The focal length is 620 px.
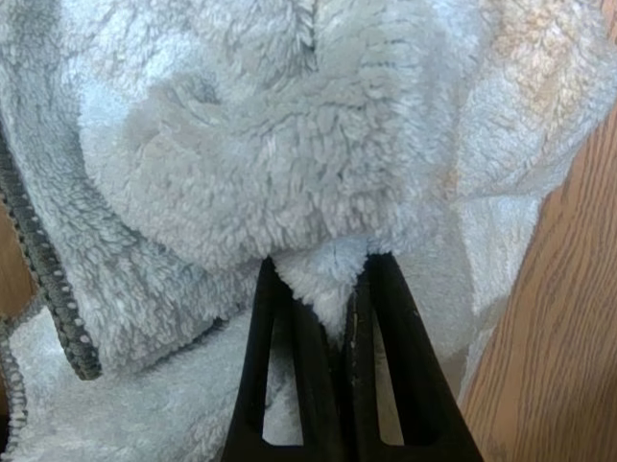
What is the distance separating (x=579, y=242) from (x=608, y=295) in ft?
0.185

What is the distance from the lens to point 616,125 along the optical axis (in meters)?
0.450

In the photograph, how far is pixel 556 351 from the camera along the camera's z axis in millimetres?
513

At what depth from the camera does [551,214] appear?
47.1 cm

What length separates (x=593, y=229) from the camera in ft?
1.566

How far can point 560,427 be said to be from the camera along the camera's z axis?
543 mm

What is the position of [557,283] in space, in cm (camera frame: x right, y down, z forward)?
(19.1, 4.1, 49.1)

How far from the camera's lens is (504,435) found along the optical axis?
1.778 ft

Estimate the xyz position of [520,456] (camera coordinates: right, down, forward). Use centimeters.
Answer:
(18.8, 20.2, 55.1)

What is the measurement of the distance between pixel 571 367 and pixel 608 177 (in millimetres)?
163

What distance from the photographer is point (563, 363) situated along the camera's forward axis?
51.8 centimetres

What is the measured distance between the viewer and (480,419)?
21.09 inches

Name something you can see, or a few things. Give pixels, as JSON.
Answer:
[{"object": "pale blue-white cloth", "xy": [255, 118]}]

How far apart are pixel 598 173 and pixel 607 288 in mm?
96
